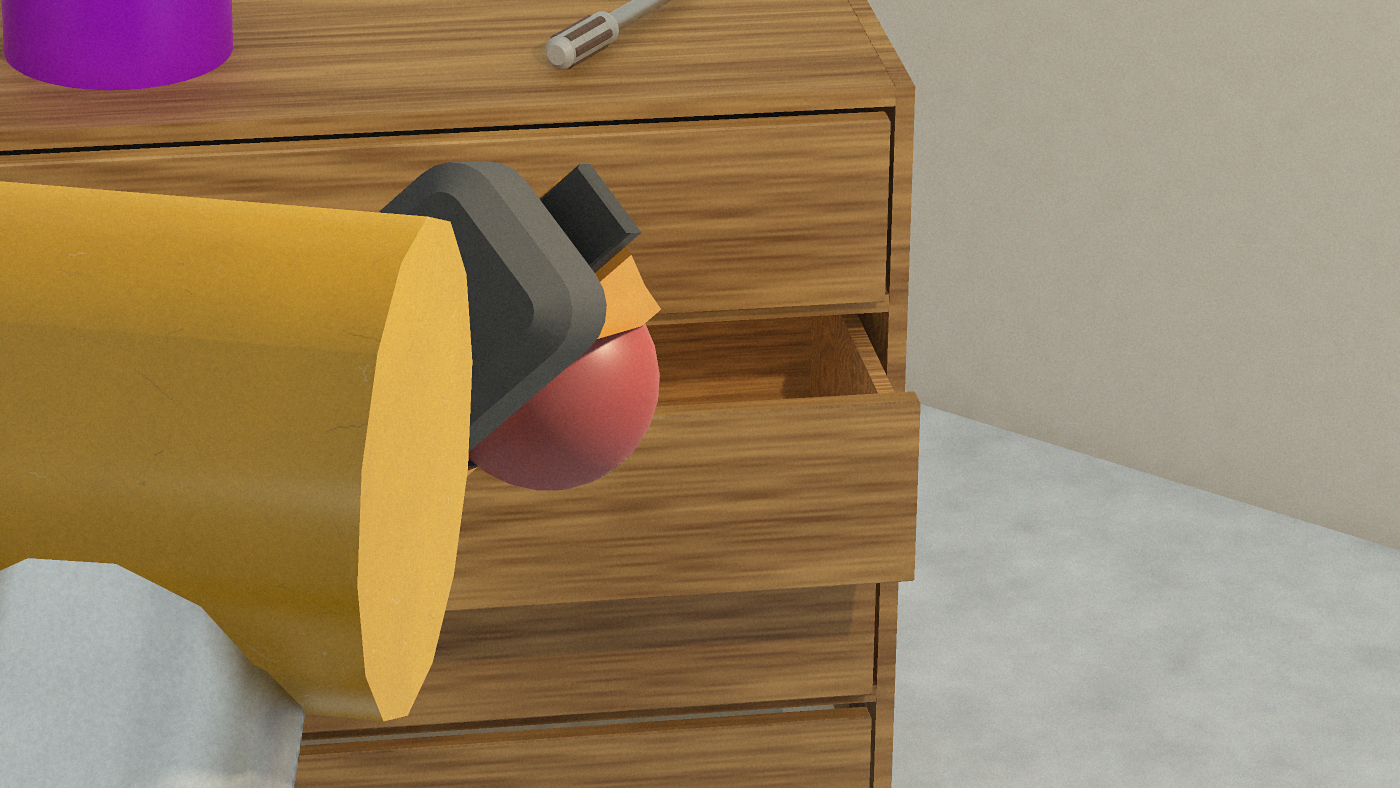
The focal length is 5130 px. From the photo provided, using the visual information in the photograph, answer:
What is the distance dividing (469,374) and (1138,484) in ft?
8.460

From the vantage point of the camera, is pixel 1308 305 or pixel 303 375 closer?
pixel 303 375

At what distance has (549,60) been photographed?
2.433m

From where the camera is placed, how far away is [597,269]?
89.5cm

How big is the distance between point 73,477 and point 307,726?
1.847 m

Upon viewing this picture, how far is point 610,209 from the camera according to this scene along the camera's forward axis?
88.8 centimetres

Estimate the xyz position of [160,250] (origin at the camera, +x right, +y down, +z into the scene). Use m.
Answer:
(-0.071, -0.019, 0.670)

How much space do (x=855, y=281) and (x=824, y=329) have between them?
116 mm

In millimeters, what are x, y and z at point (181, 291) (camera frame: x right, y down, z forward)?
(-67, -13, 666)

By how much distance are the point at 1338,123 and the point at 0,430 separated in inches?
98.66

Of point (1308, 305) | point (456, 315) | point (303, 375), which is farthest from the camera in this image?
point (1308, 305)

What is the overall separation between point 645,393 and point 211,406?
318 millimetres

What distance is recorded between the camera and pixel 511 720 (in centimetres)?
252.9

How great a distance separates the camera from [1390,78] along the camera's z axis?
308.2 centimetres

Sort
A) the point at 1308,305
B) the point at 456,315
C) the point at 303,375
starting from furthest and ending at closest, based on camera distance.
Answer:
the point at 1308,305 → the point at 456,315 → the point at 303,375

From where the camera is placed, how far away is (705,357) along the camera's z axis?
259.3 cm

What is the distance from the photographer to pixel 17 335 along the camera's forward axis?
664 millimetres

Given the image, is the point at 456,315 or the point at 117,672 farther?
the point at 456,315

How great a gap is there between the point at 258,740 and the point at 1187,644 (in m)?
2.437

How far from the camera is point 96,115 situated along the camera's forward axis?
2375 mm

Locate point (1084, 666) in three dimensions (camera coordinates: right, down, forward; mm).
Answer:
(229, 162, 3050)

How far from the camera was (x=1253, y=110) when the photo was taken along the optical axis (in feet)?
10.328

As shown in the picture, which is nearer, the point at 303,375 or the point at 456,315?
the point at 303,375
